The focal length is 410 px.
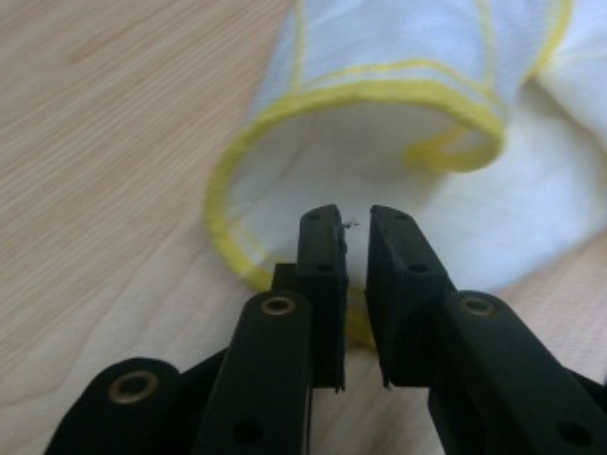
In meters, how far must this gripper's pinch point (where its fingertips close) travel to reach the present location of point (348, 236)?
0.006

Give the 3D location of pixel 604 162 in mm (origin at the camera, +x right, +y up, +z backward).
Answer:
(95, 21, -127)

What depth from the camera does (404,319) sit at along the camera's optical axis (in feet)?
0.250

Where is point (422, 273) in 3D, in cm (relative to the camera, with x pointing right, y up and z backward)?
(2.2, -0.8, -7.4)

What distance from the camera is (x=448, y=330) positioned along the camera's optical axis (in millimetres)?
68

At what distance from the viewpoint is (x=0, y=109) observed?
6.50 inches

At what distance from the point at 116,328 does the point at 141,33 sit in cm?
12.4

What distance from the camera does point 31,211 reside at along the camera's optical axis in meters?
0.144

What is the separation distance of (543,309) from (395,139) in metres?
0.064

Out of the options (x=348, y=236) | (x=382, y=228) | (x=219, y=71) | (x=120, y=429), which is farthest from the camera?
(x=219, y=71)

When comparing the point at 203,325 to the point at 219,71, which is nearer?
the point at 203,325

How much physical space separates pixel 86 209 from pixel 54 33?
0.305 feet

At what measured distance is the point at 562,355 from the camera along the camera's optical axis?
0.108m

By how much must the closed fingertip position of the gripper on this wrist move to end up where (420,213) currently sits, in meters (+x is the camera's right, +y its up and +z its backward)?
(0.021, 0.012, -0.004)

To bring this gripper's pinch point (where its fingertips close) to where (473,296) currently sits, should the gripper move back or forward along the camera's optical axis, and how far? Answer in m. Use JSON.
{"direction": "back", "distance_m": 0.040}

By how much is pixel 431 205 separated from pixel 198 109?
0.303 feet

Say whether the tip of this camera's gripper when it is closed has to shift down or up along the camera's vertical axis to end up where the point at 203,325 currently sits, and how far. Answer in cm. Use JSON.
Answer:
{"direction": "down", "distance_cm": 2.1}

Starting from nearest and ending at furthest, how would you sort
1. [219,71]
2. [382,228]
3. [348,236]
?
1. [382,228]
2. [348,236]
3. [219,71]

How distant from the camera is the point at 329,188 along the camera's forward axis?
0.122 meters

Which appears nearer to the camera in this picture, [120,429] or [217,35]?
[120,429]

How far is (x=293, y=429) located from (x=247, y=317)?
2.4 centimetres

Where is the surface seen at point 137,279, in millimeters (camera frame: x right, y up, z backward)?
(-52, -16, -130)

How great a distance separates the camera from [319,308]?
78 millimetres

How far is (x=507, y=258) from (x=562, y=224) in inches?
0.83

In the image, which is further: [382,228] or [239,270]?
[239,270]

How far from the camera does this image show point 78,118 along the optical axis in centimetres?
15.9

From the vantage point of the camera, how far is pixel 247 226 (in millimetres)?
122
